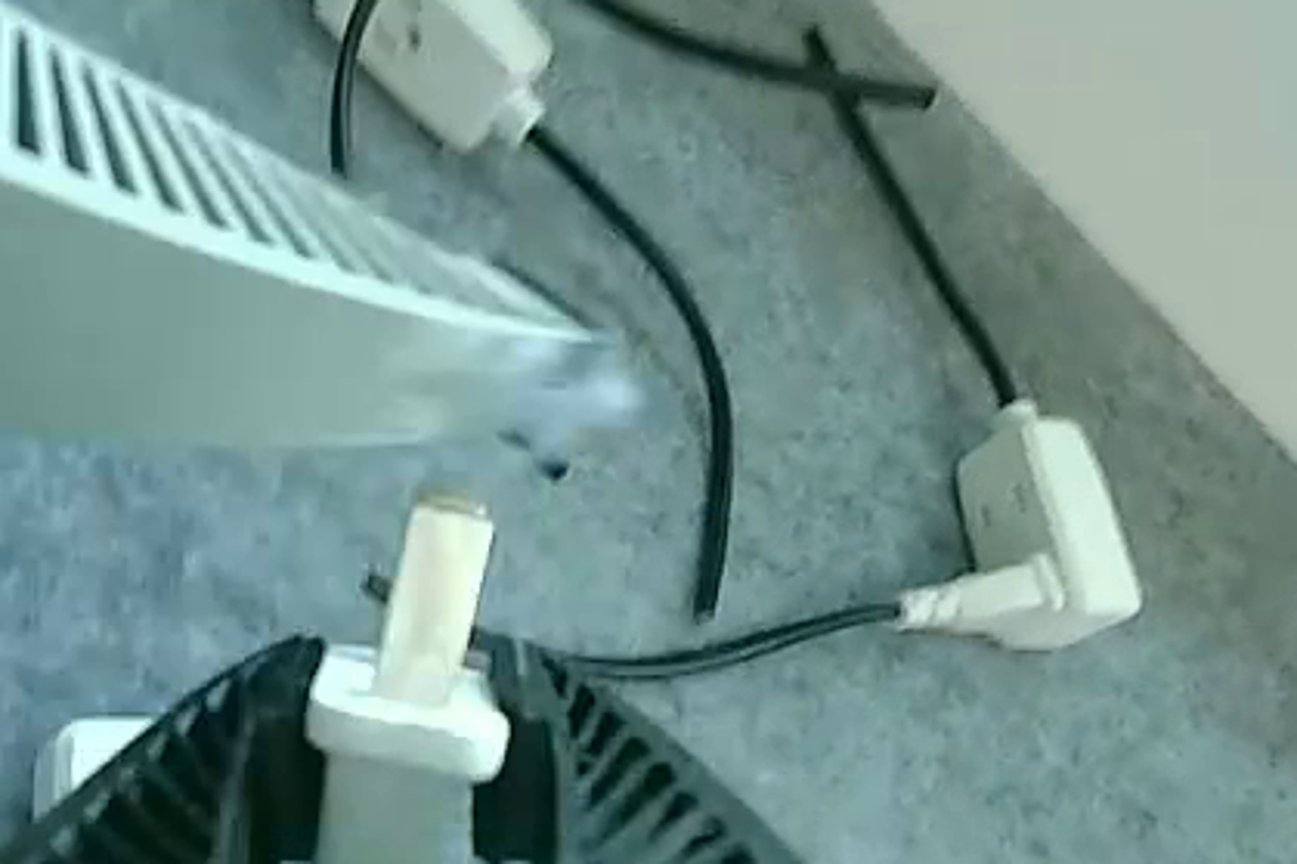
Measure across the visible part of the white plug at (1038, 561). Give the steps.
True size ≈ 5.2 cm
Endpoints: (1003, 643), (1089, 444)
Apparent size = √((1089 − 1003)² + (643 − 444)²) = 217 px
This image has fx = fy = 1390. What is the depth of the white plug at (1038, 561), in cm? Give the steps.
Distance = focal length × true size / apparent size = 1390 × 5.2 / 217 = 33.3 cm
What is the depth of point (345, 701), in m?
0.11
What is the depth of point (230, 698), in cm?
11.5
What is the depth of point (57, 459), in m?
0.24
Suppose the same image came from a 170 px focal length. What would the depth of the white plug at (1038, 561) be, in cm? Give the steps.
Distance = focal length × true size / apparent size = 170 × 5.2 / 217 = 4.1 cm
